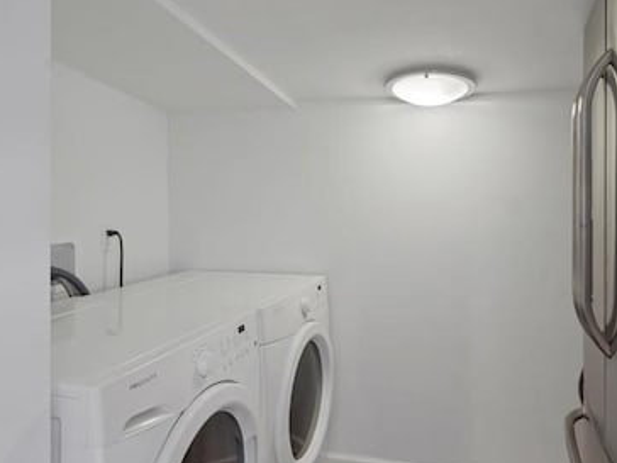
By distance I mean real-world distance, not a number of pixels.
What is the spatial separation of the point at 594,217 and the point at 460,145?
1132 mm

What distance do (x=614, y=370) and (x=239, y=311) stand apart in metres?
1.02

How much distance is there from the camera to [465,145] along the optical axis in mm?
2121

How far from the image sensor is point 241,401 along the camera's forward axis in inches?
56.5

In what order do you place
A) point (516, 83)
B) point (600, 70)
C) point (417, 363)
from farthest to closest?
point (417, 363) > point (516, 83) > point (600, 70)

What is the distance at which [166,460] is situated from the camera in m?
1.13

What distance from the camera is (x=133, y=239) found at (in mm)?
2300

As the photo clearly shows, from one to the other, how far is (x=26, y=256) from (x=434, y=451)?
200 cm

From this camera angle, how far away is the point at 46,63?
925 millimetres

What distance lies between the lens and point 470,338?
222 cm

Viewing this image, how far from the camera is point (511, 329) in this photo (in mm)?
2158

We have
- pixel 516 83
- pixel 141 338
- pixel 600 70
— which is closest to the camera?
pixel 600 70

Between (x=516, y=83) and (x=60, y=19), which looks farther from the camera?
(x=516, y=83)

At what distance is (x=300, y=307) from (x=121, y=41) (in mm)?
1116

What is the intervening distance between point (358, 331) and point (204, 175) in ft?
3.49

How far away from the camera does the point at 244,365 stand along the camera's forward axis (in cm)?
150

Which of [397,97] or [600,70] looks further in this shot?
[397,97]

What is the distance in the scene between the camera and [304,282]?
7.00ft

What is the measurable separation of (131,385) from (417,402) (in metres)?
1.60

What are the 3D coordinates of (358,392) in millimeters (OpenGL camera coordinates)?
(245, -747, -2407)

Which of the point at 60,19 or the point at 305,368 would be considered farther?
the point at 305,368

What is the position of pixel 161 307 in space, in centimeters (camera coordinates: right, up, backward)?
(-46, -23, -167)

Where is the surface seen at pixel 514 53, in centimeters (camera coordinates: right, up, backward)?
(71, 62, -161)
